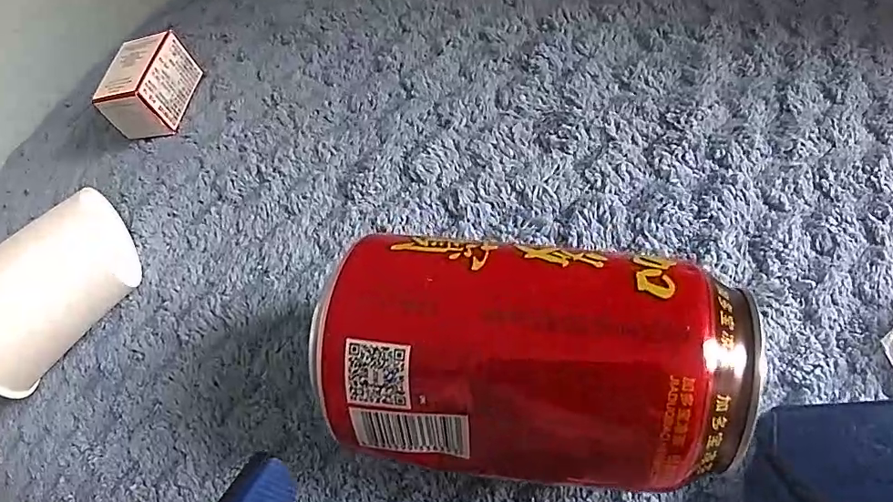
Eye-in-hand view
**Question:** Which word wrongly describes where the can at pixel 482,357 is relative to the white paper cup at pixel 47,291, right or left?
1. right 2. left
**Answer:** 2.

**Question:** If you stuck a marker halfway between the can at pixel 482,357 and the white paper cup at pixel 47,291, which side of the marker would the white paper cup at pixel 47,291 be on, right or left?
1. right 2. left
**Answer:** 2.

